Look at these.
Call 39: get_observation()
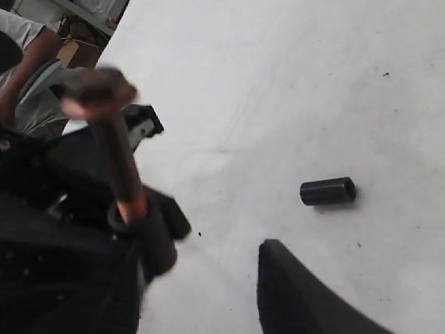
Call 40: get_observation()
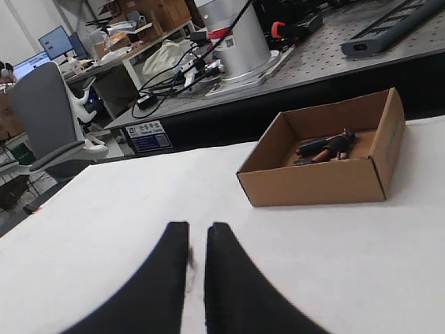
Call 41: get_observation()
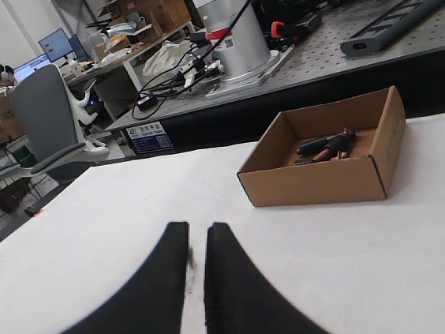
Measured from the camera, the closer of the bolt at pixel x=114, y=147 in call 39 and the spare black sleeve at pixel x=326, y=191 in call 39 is the bolt.
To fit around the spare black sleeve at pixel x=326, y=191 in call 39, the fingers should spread two centimetres.
